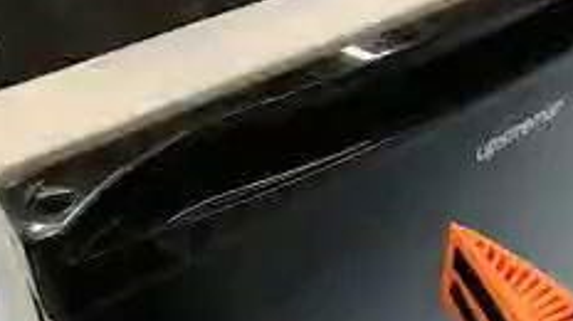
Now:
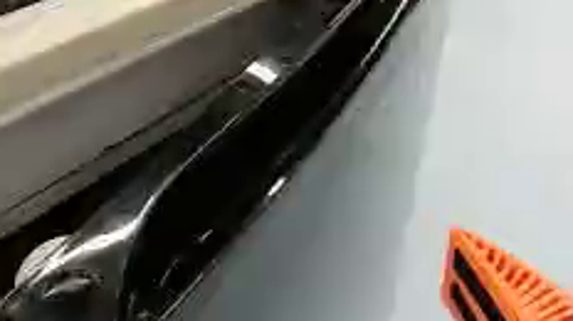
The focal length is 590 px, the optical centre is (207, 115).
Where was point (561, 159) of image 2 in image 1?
out of view
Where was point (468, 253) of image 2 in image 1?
on the gripper
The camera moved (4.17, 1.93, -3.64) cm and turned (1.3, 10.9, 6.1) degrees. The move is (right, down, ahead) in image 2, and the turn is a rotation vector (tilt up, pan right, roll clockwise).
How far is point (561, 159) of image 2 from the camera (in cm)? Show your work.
Same point in image 1: out of view, so can't triangulate
Depth ≈ 140.4 cm
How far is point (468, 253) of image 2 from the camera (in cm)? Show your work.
Same point in image 1: it moves with the camera, so can't triangulate
Depth ≈ 16.3 cm
